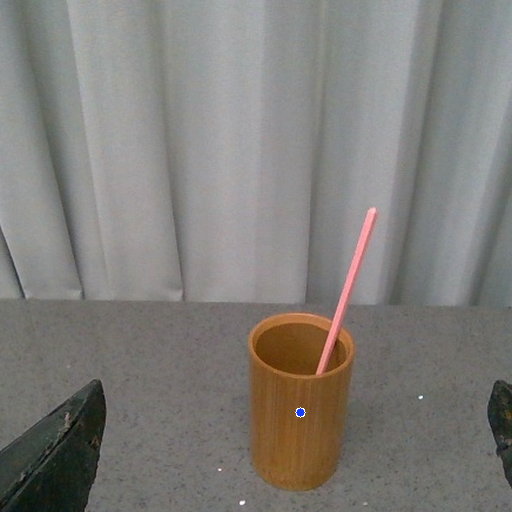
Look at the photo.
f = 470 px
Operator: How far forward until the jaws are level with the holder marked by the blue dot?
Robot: Roughly 0.179 meters.
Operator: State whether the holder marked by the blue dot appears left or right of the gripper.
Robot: The answer is right.
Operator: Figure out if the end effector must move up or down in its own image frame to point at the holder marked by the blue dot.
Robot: Down, in the camera frame.
